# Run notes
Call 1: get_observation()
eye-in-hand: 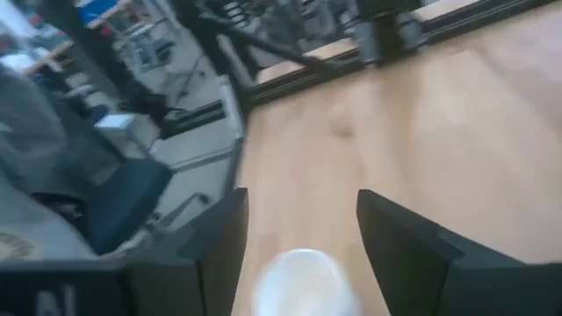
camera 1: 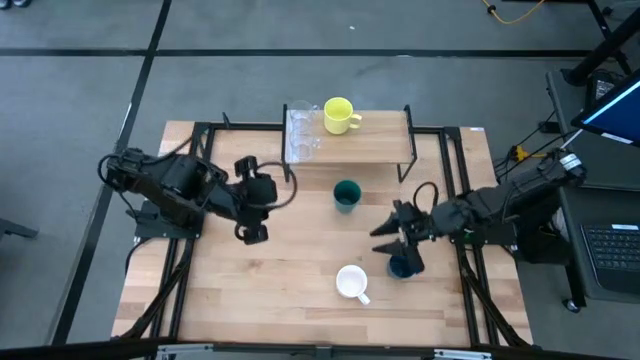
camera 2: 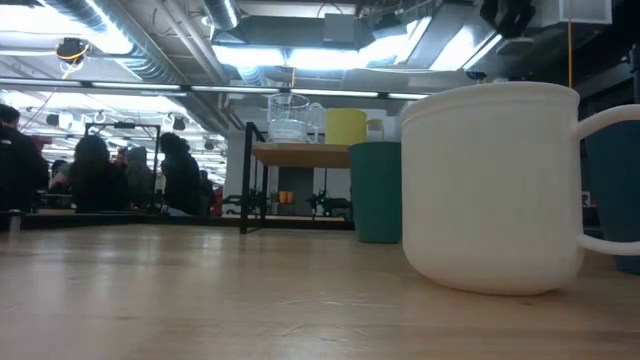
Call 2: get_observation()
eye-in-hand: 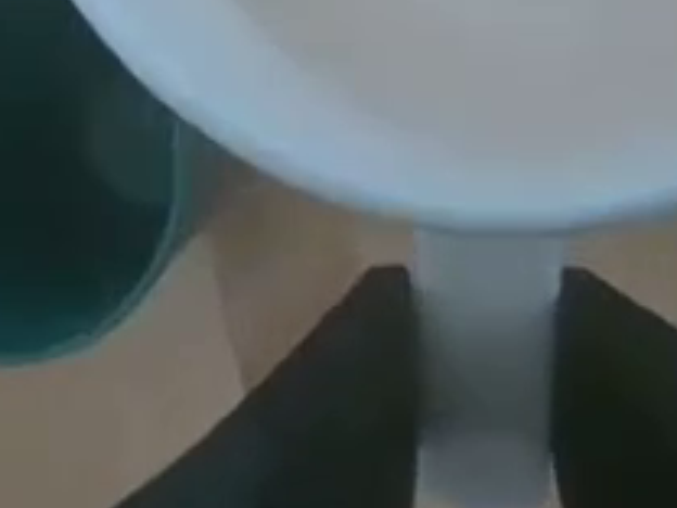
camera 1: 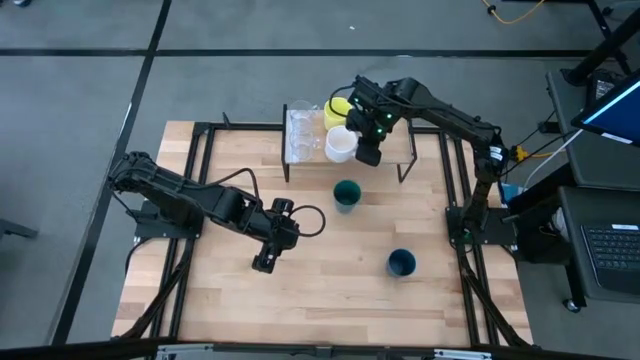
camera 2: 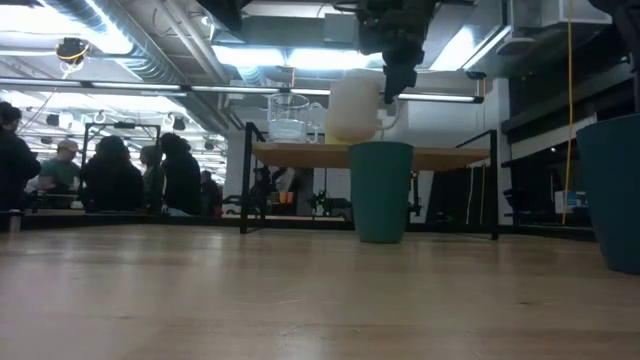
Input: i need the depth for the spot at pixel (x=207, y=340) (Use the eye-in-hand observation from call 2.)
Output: 346 mm
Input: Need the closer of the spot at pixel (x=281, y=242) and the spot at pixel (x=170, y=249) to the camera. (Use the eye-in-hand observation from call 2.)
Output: the spot at pixel (x=170, y=249)
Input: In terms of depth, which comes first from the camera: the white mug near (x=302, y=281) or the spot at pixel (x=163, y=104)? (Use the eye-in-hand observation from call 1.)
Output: the white mug near (x=302, y=281)
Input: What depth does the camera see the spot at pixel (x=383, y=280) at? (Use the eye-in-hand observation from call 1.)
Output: 89 mm
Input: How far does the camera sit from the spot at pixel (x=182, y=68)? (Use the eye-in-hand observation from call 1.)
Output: 3194 mm
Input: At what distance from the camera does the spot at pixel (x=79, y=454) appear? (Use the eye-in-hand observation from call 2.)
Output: 358 mm
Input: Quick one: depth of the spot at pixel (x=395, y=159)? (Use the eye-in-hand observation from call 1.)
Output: 426 mm
